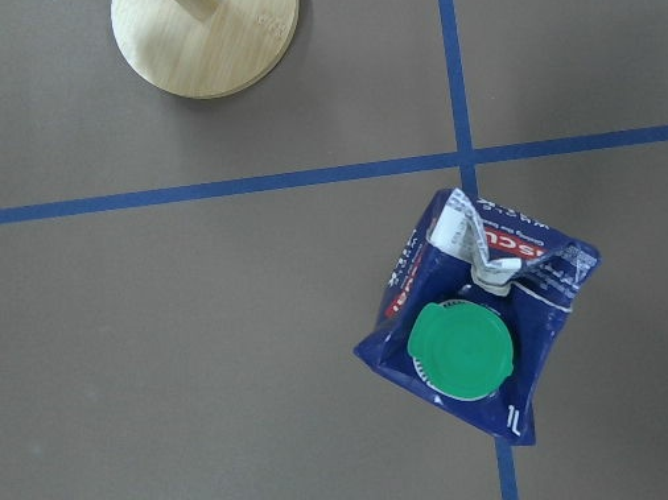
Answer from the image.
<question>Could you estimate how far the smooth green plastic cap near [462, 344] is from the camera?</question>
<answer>Approx. 203 mm.</answer>
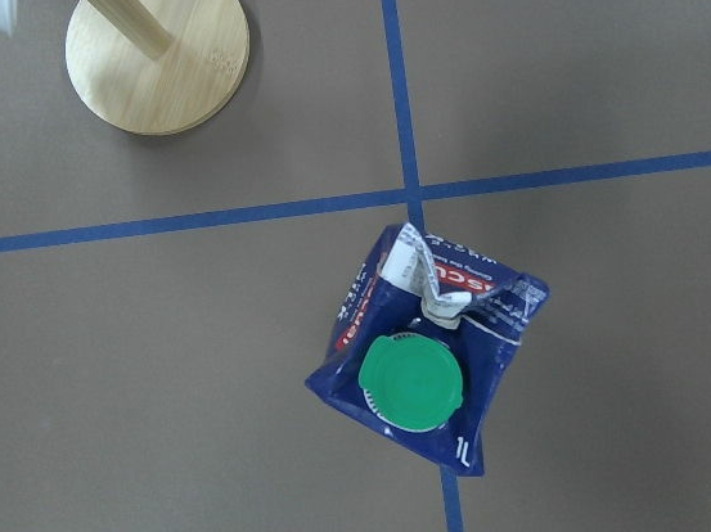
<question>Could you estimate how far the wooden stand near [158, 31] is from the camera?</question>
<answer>Approx. 389 mm.</answer>
